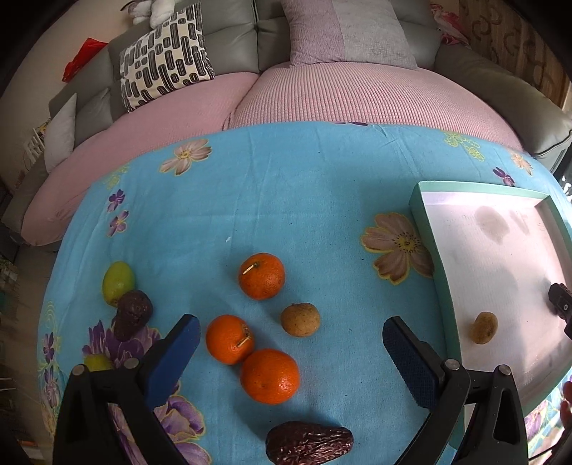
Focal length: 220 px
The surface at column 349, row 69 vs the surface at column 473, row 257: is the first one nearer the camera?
nope
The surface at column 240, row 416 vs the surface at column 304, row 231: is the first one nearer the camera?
yep
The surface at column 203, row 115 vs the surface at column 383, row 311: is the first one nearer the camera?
nope
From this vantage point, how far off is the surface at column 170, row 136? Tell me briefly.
I'd say 37 centimeters.
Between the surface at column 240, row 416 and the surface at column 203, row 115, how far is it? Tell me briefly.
52 centimeters or so.
